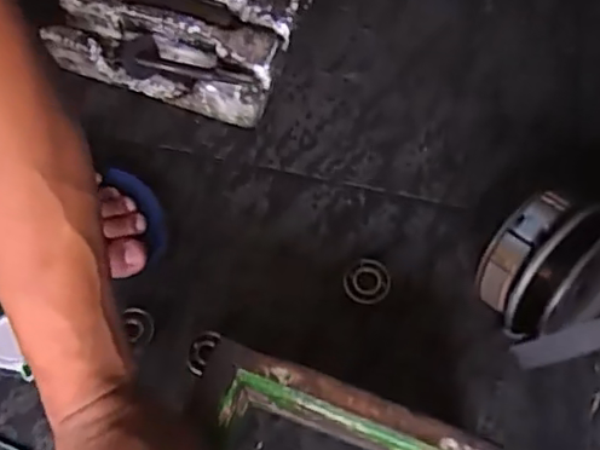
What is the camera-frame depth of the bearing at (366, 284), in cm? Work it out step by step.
Opposite edges: (342, 281), (391, 281)
True span across the line of sight ≈ 4.1 cm
Span in the image = 391 - 342 = 49 px
Focal length ≈ 690 px
Depth = focal length * true span / span in the image = 690 * 4.1 / 49 = 57.7 cm
